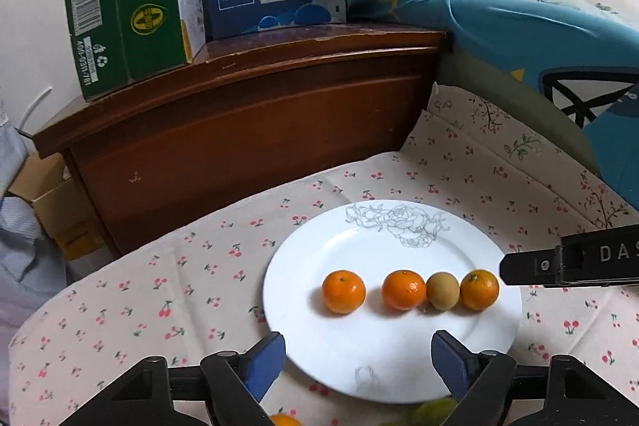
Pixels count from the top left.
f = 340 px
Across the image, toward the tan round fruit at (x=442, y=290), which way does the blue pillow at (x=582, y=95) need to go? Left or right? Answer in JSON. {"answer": "left"}
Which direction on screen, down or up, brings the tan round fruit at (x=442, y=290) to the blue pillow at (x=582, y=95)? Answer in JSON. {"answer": "up"}
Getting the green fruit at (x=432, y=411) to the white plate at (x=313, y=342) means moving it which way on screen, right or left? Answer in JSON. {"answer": "left"}
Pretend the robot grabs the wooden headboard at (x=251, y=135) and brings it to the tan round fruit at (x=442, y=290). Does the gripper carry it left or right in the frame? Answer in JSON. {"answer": "right"}
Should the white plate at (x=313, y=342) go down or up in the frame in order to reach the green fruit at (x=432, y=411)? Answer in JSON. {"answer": "down"}
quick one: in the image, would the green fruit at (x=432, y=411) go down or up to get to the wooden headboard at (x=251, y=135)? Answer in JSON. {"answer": "up"}
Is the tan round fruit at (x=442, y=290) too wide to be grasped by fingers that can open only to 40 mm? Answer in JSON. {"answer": false}
